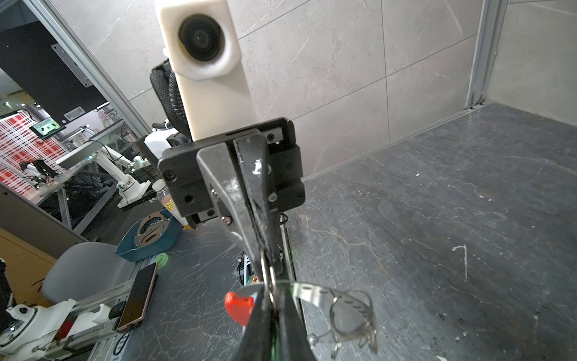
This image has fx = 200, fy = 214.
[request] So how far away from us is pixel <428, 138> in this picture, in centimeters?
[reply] Somewhere near 61.7 centimeters.
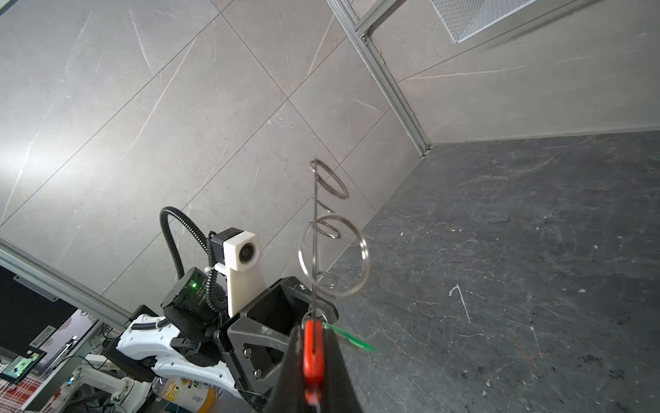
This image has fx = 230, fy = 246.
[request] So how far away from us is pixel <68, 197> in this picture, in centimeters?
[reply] Somewhere near 57.2 centimeters.
